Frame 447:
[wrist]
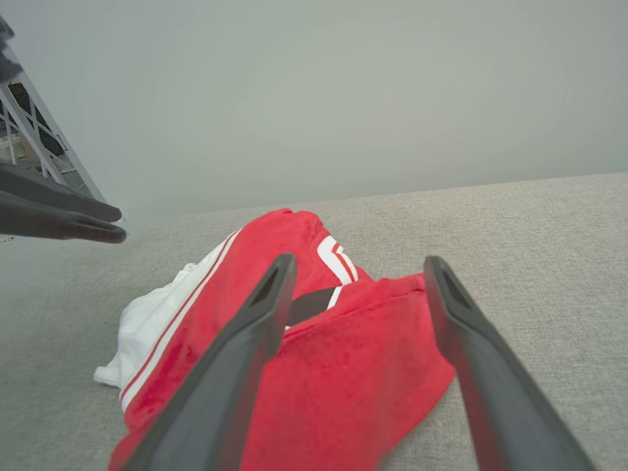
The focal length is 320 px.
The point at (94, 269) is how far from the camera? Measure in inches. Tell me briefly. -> Looks like 14.6 inches.
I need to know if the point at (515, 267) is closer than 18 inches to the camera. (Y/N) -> Y
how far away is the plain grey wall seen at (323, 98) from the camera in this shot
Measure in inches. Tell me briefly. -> Roughly 21.1 inches.
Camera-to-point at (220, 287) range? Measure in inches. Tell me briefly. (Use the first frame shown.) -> Estimated at 8.2 inches.
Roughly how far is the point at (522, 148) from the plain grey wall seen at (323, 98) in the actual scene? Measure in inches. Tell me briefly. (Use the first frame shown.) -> Approximately 13.5 inches.
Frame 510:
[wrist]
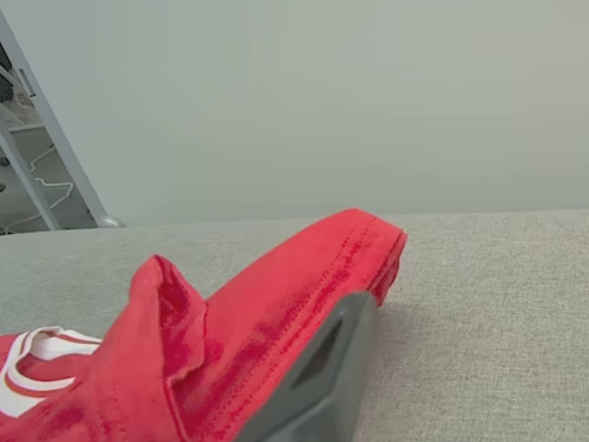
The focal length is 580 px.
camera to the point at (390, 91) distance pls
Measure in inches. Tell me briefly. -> About 24.2 inches from the camera.
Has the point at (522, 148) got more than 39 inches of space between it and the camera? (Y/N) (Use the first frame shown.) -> N
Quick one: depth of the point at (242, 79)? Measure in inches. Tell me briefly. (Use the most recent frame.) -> Approximately 27.5 inches.
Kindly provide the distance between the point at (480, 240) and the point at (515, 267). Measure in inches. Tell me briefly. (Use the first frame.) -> Around 1.7 inches.
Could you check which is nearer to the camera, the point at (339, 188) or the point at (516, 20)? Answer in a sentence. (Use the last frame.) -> The nearer one is the point at (516, 20).
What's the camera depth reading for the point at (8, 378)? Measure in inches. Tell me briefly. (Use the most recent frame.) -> Maybe 13.6 inches.
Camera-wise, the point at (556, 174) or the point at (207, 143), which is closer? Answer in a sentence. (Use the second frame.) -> It looks like the point at (556, 174) is nearer.
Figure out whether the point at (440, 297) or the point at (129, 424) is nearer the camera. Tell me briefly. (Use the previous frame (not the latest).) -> The point at (440, 297), I think.
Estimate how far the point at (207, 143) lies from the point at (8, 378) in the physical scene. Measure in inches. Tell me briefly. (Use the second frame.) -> Roughly 18.3 inches in a straight line.
